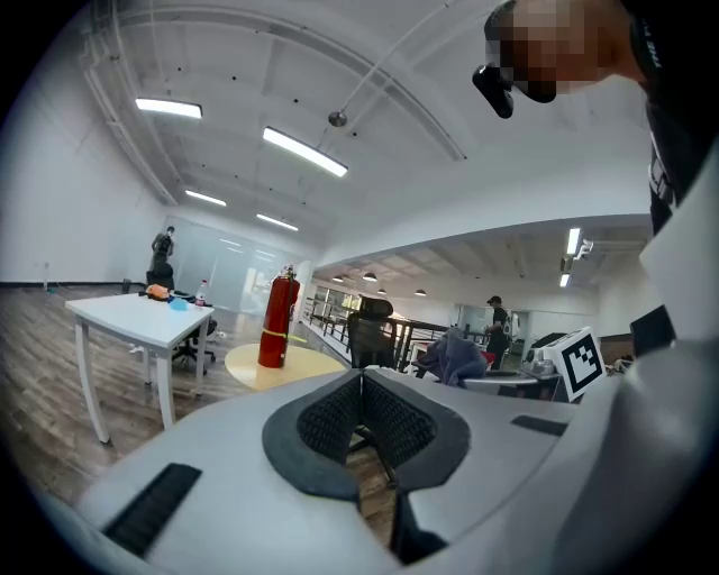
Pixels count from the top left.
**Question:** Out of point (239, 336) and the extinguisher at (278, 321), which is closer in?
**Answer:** The extinguisher at (278, 321).

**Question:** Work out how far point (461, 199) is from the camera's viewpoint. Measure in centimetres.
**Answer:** About 195.1 centimetres.

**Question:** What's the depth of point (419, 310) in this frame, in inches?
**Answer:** About 238.4 inches.

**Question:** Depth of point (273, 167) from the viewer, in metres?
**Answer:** About 3.329 metres.

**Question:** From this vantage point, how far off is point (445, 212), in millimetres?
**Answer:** About 2133 millimetres.

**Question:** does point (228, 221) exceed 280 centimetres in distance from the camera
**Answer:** Yes.

